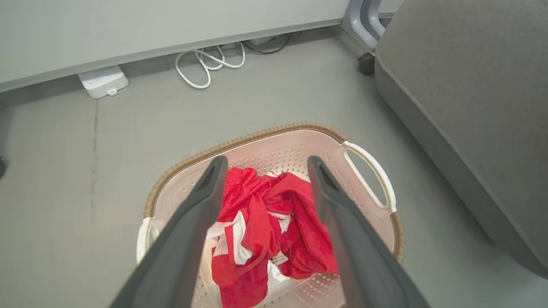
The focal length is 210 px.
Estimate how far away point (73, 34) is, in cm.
39.2
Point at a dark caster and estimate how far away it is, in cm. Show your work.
Pixel: (366, 63)
Opposite edges: (366, 53), (366, 75)
Size in pixels = 75 - 53 = 22 px
Real size: about 6.3 cm
Depth = focal length * real size / size in pixels = 210 * 6.3 / 22 = 60.1 cm
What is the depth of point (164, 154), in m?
0.441
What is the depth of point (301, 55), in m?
0.650
